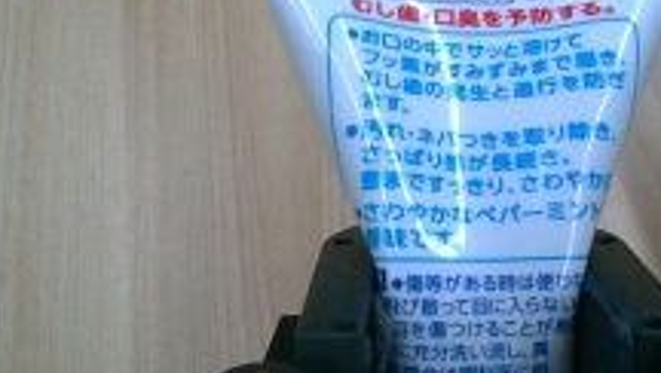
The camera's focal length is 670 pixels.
What's the range from the camera to point x=436, y=102? (Unit: cm) -> around 7.9 centimeters
What's the range from the camera to point x=576, y=151? (Unit: cm) -> around 7.8 centimeters
What's the range from the camera to the tube at x=472, y=151? (Unit: cm) -> around 7.9 centimeters
What's the range from the camera to point x=549, y=41? (Unit: cm) -> around 7.7 centimeters
What's the range from the camera to point x=598, y=304? (Unit: cm) -> around 7.7 centimeters
What's the range from the camera to point x=200, y=56? (Unit: cm) -> around 19.5 centimeters
Depth of point x=561, y=310 from the viewer? (Unit: cm) -> around 8.0 centimeters
